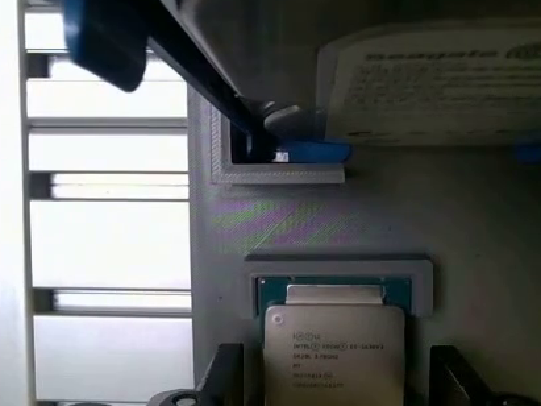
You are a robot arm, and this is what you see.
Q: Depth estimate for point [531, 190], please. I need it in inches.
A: The camera is 6.1in from point [531, 190].
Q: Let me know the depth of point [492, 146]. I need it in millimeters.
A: It's about 154mm away.
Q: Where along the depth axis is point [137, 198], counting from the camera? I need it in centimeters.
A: 17.3cm, roughly.
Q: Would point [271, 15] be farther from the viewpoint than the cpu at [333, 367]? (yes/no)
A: No.
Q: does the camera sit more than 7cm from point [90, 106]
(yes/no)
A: Yes.
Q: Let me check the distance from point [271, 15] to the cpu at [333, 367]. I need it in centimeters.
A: I'd say 12.5cm.
